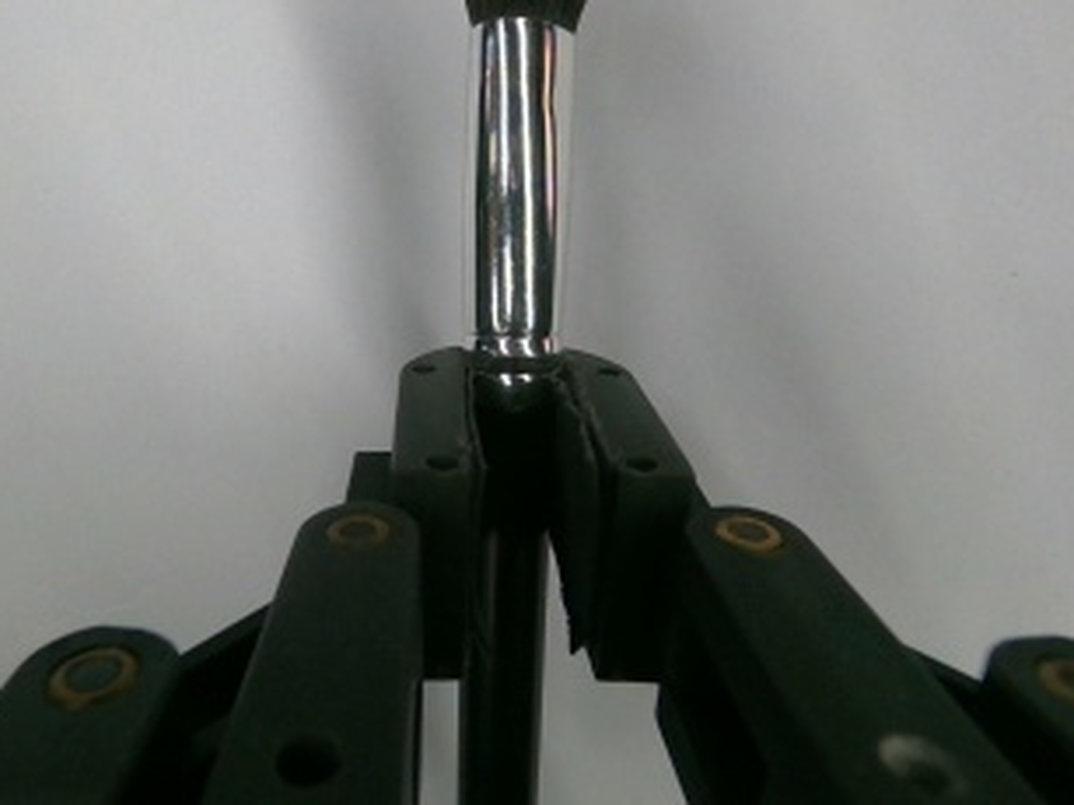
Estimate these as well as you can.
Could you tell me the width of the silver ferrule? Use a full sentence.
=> The physical width of the silver ferrule comes out to 1.0cm.
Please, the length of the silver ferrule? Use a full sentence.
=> The real-world length of the silver ferrule comes to approximately 3.9cm.
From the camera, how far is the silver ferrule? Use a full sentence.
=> The z-distance from the camera to the silver ferrule is 8.0cm.
